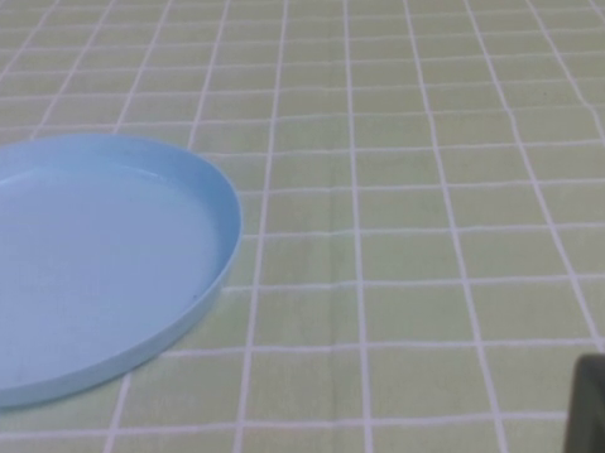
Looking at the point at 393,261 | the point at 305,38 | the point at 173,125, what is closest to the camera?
the point at 393,261

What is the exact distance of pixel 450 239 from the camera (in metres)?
0.364

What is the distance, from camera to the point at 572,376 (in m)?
0.293

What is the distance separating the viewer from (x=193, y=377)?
298 millimetres

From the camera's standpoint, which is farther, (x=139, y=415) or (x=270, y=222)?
(x=270, y=222)

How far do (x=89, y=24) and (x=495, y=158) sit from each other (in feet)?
1.079

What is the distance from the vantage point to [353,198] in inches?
15.50

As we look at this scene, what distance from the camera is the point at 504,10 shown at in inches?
23.05

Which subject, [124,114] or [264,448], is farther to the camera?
[124,114]

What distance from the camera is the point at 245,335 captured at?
12.45 inches

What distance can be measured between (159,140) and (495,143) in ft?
0.632

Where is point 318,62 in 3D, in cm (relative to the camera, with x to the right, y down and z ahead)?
(1.1, -11.1, 52.3)

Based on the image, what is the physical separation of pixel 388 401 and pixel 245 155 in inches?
7.49

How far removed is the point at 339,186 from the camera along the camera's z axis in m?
0.404

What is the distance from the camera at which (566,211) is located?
0.379 m

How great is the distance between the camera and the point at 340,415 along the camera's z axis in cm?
28.1

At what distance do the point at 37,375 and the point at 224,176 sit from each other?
136 mm

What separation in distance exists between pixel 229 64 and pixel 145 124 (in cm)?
9.0

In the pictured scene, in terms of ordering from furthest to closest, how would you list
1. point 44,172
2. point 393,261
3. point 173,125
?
point 173,125 > point 44,172 > point 393,261

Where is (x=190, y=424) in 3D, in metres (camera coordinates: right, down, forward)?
(-0.042, 0.074, 0.280)

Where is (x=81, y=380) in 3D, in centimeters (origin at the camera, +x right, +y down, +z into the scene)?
(-8.3, 5.8, 28.8)

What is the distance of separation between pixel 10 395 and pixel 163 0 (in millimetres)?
411

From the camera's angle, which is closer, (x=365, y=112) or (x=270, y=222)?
(x=270, y=222)
